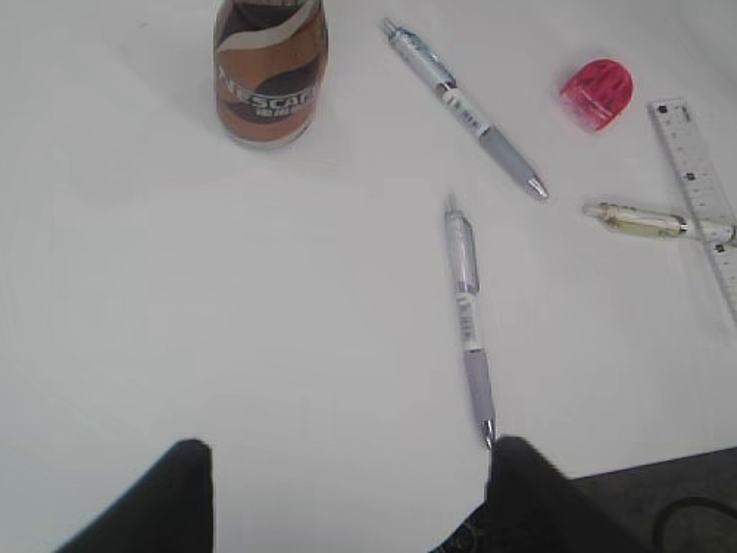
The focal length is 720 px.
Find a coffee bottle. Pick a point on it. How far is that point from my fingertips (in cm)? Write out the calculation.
Where the fingertips would meet: at (352, 490), depth ≈ 12.0 cm
Coffee bottle: at (269, 40), depth ≈ 32.5 cm
Ahead = object depth − fingertip depth = 32.5 − 12.0 = 20.5 cm
Right of the fingertips ≈ -3.3 cm
Down from the fingertips ≈ -14.8 cm
Distance = √(ahead² + right² + down²) = √(20.5² + (-3.3)² + (-14.8)²) = 25.5 cm
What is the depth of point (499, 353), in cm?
42.1
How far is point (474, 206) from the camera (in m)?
0.44
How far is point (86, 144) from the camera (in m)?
0.41
